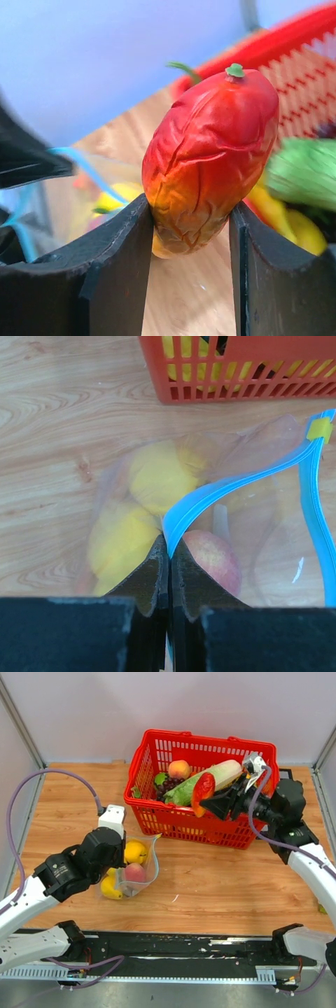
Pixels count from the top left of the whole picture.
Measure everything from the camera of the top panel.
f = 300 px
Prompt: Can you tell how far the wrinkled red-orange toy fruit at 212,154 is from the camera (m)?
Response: 0.103 metres

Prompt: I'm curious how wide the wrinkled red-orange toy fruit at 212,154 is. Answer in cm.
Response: 4.3 centimetres

